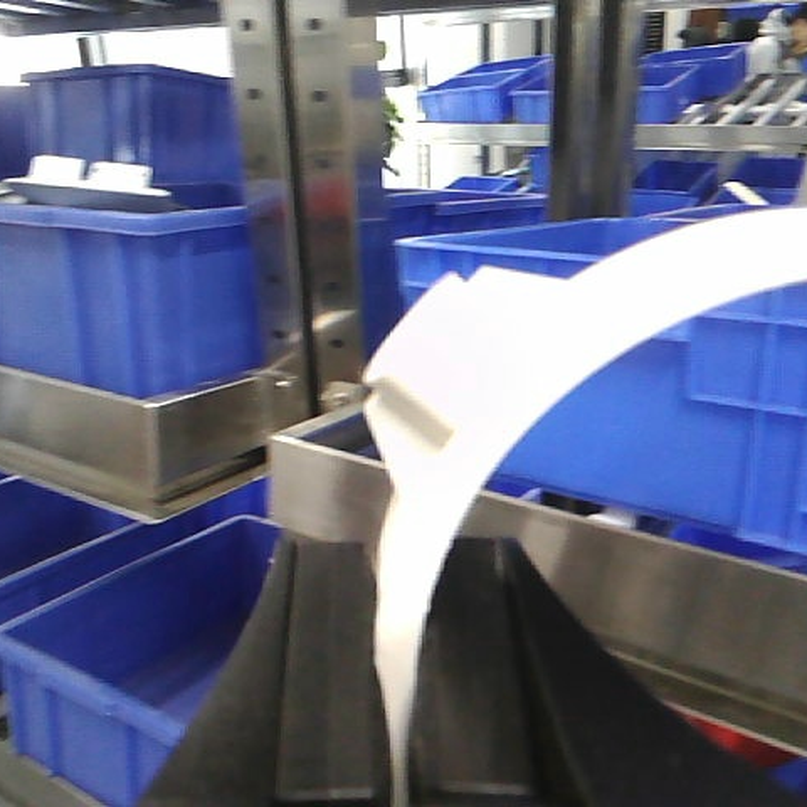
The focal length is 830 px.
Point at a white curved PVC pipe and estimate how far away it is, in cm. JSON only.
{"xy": [493, 345], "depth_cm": 10.2}
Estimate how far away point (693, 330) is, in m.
0.49
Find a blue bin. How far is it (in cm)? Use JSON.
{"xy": [131, 303], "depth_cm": 67.7}
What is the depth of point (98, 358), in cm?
72.3
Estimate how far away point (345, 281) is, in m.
0.71
